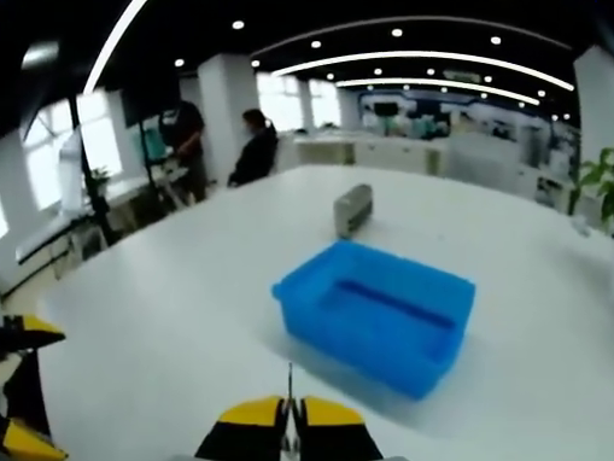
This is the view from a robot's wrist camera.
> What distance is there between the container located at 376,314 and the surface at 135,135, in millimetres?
1913 millimeters
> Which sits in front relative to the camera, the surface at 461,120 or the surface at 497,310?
The surface at 497,310
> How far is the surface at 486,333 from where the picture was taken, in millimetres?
213 millimeters
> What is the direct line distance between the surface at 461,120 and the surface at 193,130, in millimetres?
4966 millimeters
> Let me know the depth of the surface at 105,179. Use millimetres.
2165 millimeters
